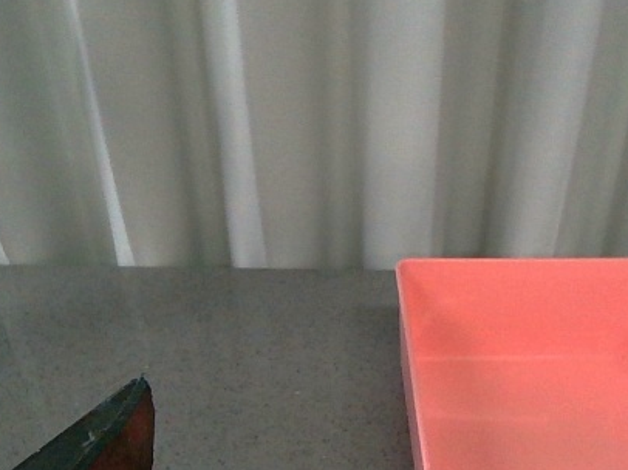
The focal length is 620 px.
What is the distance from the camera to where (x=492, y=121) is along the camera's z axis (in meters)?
0.646

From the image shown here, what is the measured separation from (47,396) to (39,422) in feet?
0.108

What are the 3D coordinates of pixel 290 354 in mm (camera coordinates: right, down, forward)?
(-22, 112, 575)

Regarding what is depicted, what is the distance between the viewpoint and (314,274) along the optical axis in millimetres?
708

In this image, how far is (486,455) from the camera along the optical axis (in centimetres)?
44.9

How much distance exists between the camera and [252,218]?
69.8 cm

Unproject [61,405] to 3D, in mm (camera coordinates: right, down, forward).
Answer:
(-215, 146, 529)

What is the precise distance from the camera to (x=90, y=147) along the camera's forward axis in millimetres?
674

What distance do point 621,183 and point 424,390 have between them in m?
0.343

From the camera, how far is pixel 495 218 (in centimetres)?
69.4

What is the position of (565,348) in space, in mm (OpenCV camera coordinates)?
(232, 105, 553)

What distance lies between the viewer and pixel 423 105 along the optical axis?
618mm

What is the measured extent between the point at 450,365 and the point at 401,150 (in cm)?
23.2

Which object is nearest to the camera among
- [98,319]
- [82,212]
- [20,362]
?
[20,362]

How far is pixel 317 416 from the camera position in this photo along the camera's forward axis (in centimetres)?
49.9

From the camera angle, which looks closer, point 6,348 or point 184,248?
point 6,348

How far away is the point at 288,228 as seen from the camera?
709 mm

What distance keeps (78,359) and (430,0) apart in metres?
0.468

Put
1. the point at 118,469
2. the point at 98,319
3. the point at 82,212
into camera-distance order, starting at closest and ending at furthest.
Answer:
the point at 118,469, the point at 98,319, the point at 82,212

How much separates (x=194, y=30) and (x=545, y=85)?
1.161 feet

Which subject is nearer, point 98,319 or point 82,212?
point 98,319

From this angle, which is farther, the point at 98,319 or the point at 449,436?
the point at 98,319

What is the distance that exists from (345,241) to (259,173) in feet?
0.438
